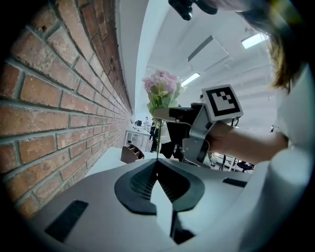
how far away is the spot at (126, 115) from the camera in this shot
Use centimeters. The depth of the spot at (126, 115) is 154.8 cm.
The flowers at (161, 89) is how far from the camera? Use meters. Relative to the camera, the flowers at (161, 89) sits at a depth of 0.173 m.
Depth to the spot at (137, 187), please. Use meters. Relative to the camera, the spot at (137, 187) sits at a depth of 0.063 m.
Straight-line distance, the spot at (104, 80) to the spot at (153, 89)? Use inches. A string stretched from the spot at (104, 80) to the spot at (153, 89) would measure 13.6 in.
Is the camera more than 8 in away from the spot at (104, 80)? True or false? true
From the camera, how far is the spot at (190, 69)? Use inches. In this image, the depth of the spot at (190, 69) is roughly 76.3 in.
